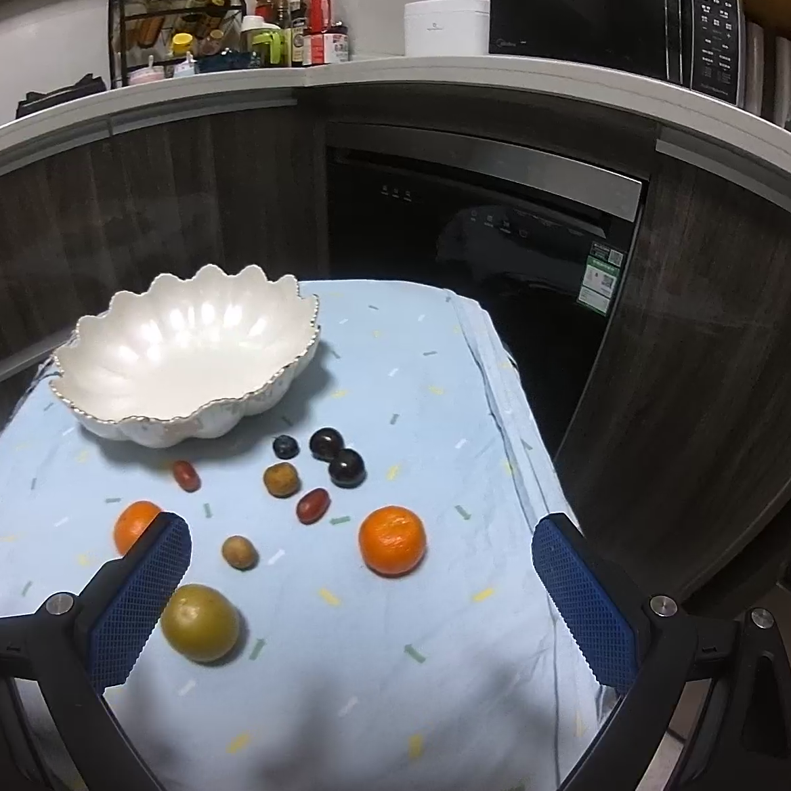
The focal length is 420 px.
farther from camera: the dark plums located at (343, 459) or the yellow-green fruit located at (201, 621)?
the dark plums
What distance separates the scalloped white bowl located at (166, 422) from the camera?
about 28.8 centimetres
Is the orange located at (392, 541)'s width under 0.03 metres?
no
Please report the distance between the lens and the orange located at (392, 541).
about 24.7 centimetres
